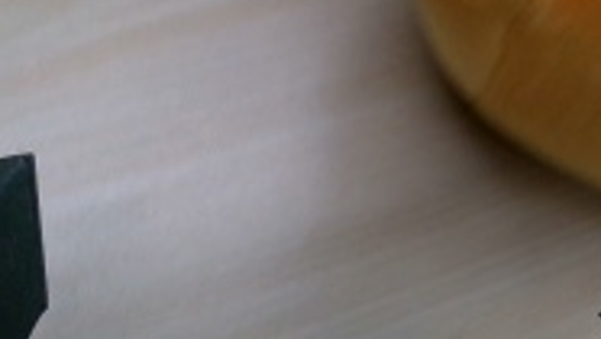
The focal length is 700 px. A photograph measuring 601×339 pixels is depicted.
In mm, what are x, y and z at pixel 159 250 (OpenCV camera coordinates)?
(-27, 15, 133)

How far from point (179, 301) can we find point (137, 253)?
1.2 centimetres

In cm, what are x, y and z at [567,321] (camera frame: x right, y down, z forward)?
(5.1, 2.9, 13.6)

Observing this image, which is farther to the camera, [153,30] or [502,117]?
[153,30]

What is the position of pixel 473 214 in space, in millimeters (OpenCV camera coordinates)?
(35, 9, 147)

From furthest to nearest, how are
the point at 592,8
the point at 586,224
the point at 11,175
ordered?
the point at 586,224 > the point at 592,8 > the point at 11,175

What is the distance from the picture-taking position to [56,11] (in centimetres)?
15.6

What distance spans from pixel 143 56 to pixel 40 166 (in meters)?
0.034

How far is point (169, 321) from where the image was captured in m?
0.127

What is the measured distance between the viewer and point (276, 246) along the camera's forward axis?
13.8 cm

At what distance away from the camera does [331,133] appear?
0.499ft

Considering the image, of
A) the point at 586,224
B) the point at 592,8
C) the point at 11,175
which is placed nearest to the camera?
the point at 11,175

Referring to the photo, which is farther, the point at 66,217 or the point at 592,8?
the point at 66,217

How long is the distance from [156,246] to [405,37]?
0.257 feet

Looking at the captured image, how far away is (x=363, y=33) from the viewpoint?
16.7 cm

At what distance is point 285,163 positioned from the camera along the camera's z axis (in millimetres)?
147

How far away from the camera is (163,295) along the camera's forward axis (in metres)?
0.129

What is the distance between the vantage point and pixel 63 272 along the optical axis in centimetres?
12.8

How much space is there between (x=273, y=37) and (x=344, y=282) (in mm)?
60

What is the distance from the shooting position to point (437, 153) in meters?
0.154

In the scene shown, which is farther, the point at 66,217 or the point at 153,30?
the point at 153,30

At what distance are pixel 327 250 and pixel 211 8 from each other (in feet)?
0.212

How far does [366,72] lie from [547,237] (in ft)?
0.173
